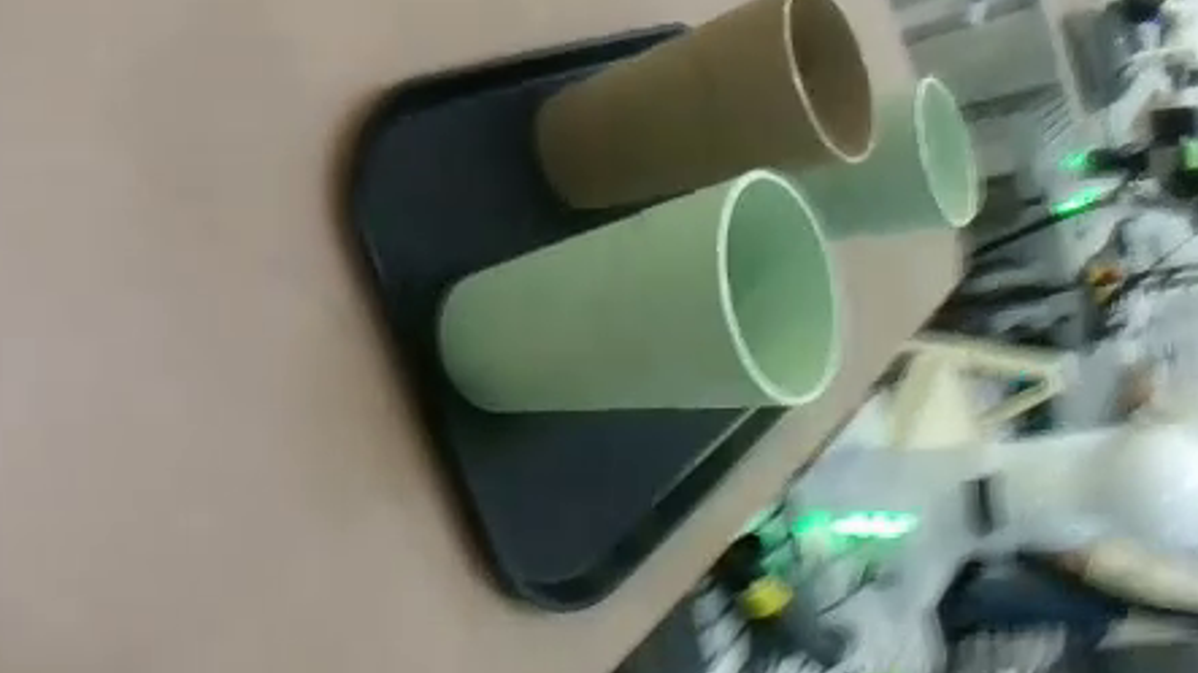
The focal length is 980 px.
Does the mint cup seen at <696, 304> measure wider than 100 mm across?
nope

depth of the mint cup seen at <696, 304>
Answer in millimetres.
approximately 327 mm

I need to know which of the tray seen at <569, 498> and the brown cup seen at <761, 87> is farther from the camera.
the tray

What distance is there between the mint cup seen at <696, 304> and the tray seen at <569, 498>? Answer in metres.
approximately 0.178 m

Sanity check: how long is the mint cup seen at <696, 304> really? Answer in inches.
approximately 6.5 in

